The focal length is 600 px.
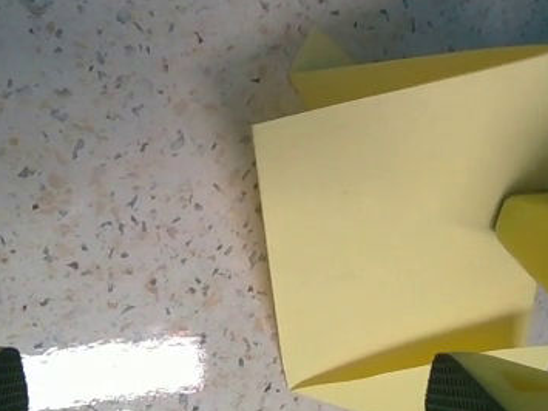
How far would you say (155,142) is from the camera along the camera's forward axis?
6.06 inches

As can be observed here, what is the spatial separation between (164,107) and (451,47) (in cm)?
11.3

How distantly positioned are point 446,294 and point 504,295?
0.95 inches

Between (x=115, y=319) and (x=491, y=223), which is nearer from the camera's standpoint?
(x=115, y=319)

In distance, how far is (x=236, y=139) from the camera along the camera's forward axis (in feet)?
0.553

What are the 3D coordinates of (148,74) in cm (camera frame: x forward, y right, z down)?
(14.9, -3.2, -3.3)

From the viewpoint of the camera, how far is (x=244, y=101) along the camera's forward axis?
0.167 metres

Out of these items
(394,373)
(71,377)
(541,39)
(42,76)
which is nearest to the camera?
(42,76)

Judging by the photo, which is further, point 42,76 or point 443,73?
point 443,73

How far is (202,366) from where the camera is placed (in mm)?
178

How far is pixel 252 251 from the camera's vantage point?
18.0cm

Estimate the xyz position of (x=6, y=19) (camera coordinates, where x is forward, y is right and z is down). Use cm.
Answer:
(12.6, -5.9, -4.1)

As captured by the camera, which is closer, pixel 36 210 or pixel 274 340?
pixel 36 210

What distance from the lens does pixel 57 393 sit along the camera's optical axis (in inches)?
6.00

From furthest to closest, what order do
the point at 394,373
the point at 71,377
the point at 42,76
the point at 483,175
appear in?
the point at 394,373 > the point at 483,175 > the point at 71,377 > the point at 42,76

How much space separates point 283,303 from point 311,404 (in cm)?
4.4

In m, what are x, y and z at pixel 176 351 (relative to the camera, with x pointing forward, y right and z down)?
(0.172, -0.028, 0.041)

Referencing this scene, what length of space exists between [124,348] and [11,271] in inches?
1.52

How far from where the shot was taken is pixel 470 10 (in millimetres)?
216

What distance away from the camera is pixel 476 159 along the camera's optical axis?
0.584 feet

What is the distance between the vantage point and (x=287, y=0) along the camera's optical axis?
16.9cm

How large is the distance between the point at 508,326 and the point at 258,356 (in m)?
0.094
